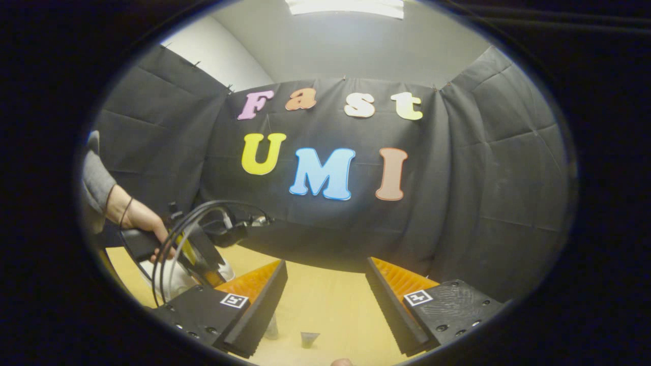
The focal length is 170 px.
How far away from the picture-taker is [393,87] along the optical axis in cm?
85.3

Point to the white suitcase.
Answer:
[175, 279]

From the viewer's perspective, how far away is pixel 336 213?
81.1 centimetres

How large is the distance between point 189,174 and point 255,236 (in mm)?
768

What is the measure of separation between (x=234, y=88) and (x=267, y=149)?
124.5 centimetres

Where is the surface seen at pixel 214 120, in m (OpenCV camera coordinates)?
(-1.003, -0.682, 1.067)

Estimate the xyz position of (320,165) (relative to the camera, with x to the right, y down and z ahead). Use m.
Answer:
(-0.038, -0.131, 0.861)

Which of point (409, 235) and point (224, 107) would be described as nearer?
point (409, 235)

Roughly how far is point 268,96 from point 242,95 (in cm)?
33.5

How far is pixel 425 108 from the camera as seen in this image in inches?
30.99

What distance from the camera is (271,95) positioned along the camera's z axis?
1.006 m

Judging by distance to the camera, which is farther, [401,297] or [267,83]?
[267,83]

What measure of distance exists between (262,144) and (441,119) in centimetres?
116.9

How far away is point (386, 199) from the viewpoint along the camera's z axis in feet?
2.527

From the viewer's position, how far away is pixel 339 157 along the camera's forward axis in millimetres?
844

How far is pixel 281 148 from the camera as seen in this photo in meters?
0.926

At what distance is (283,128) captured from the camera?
94.5 centimetres

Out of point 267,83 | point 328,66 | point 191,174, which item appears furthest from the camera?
point 267,83
